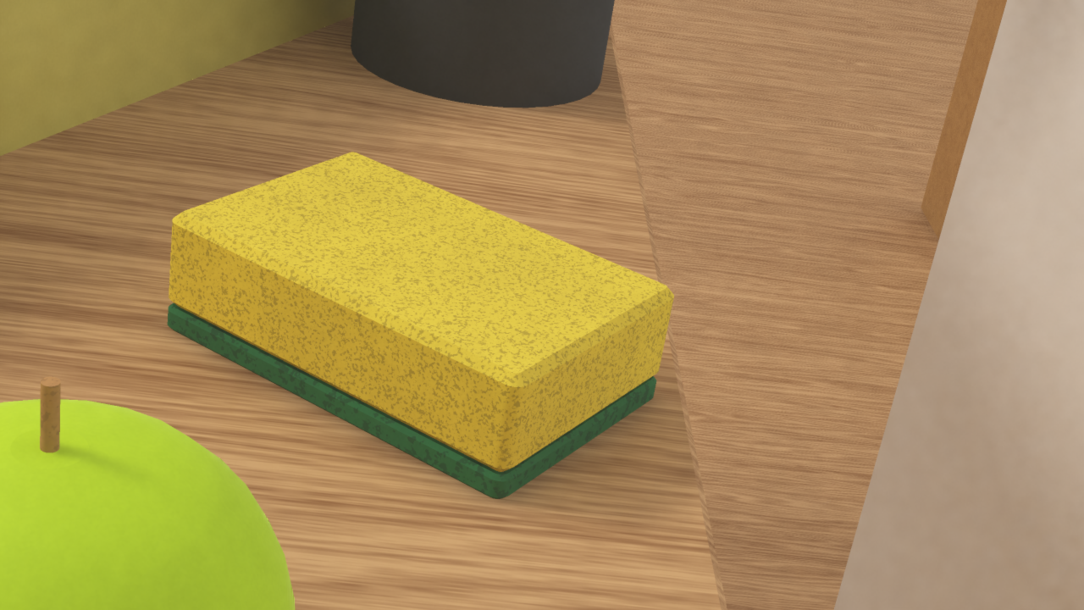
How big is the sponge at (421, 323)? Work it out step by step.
True size ≈ 11.0 cm
Endpoints: (174, 218), (629, 413)
Apparent size = √((629 − 174)² + (413 − 218)²) = 495 px
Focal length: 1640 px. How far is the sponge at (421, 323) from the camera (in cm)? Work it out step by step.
Distance from the camera = focal length × true size / apparent size = 1640 × 11.0 / 495 = 36.4 cm
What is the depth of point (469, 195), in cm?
47.0
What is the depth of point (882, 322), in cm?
214.0
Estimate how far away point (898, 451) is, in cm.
131.9
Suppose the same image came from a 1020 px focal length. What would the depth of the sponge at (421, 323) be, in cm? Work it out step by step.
Distance from the camera = focal length × true size / apparent size = 1020 × 11.0 / 495 = 22.7 cm
